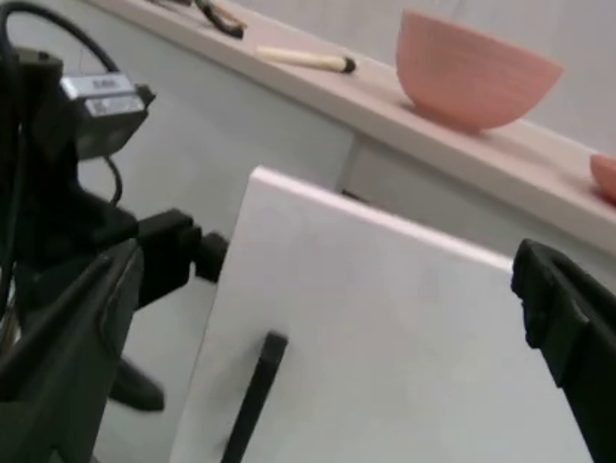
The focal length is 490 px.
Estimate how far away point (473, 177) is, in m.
0.320
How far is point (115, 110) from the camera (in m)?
0.238
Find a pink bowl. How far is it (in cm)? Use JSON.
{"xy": [476, 70], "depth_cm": 36.9}
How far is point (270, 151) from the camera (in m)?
0.439
